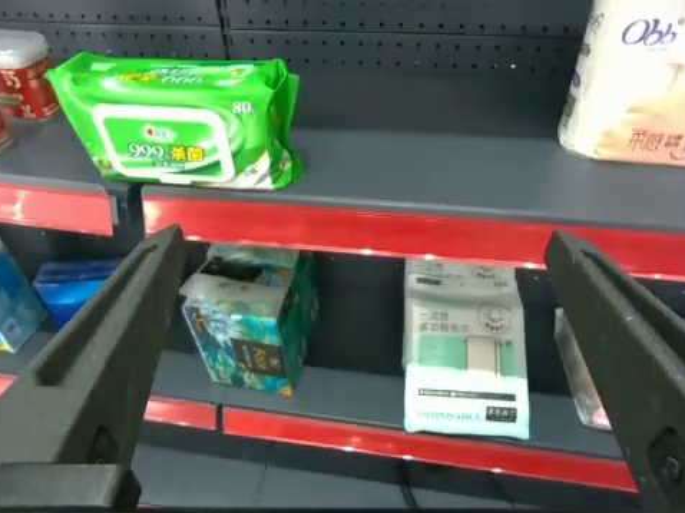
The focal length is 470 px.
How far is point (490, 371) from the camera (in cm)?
68.4
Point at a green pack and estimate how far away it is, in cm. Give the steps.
Position in the image: (179, 122)
Edges: (171, 182), (176, 61)
Size in the image = √((176 − 171)² + (182 − 61)²) = 121 px
Actual size ≈ 10.8 cm
Distance from the camera = focal length × actual size ÷ size in the image = 470 × 10.8 ÷ 121 = 42.0 cm
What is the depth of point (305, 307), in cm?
78.8
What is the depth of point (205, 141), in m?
0.40
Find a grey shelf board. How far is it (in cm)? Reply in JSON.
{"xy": [417, 144], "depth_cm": 49.5}
